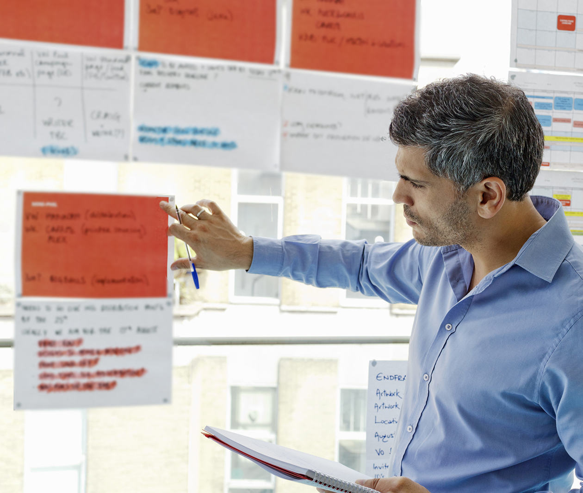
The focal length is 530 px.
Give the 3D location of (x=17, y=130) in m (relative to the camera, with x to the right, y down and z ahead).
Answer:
(-0.55, -0.23, 1.06)

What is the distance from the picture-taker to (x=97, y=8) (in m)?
1.07

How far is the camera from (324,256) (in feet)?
3.82

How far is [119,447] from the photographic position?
1206mm

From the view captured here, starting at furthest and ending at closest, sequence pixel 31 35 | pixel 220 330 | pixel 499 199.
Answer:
pixel 220 330 > pixel 31 35 > pixel 499 199

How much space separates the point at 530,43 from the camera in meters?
1.34

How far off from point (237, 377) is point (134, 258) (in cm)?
38

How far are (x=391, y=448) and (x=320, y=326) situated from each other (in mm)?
360

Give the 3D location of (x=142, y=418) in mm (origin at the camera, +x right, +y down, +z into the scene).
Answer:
(-339, 390, 1199)

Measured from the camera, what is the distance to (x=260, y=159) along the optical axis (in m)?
1.17

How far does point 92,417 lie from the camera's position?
1.18m

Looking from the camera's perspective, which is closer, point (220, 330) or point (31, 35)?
point (31, 35)

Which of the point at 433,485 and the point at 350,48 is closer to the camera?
the point at 433,485

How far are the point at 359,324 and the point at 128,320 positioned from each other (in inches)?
22.3

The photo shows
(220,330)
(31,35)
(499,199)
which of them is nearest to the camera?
(499,199)

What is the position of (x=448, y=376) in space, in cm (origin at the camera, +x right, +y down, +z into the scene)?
(27, 23, 92)

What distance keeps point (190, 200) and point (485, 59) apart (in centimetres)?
85

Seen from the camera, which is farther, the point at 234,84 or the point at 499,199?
the point at 234,84

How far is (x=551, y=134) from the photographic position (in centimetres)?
136

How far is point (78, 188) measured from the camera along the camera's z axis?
3.70 ft

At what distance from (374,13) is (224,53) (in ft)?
1.20

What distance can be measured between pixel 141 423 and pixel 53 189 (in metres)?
0.55

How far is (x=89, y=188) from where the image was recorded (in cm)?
113
